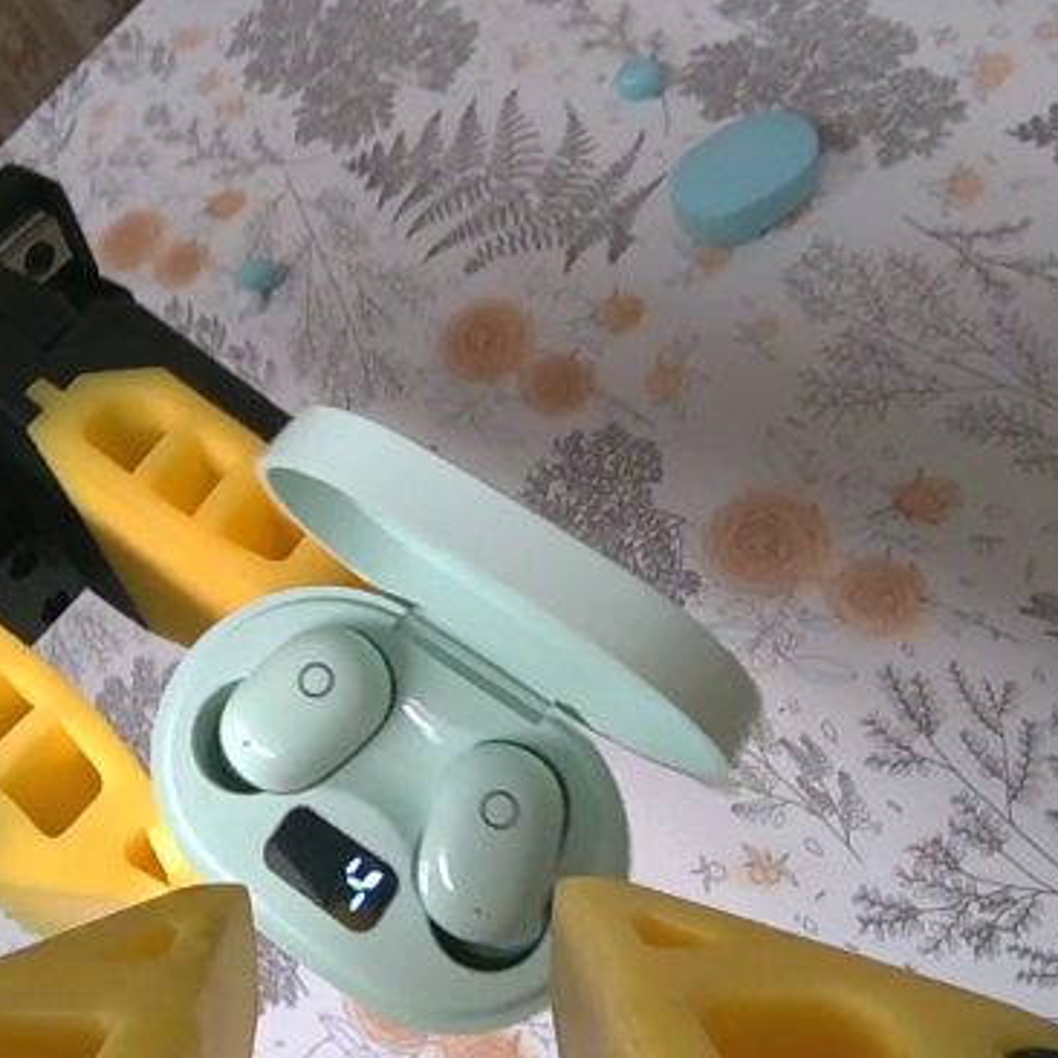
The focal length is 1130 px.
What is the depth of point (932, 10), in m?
0.469
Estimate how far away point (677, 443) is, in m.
0.425
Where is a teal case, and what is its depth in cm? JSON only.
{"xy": [559, 625], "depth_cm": 10.0}
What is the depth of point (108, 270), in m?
0.582
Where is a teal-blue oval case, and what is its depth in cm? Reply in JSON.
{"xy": [744, 177], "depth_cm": 43.7}
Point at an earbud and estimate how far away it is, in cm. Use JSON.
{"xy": [313, 703], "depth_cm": 12.9}
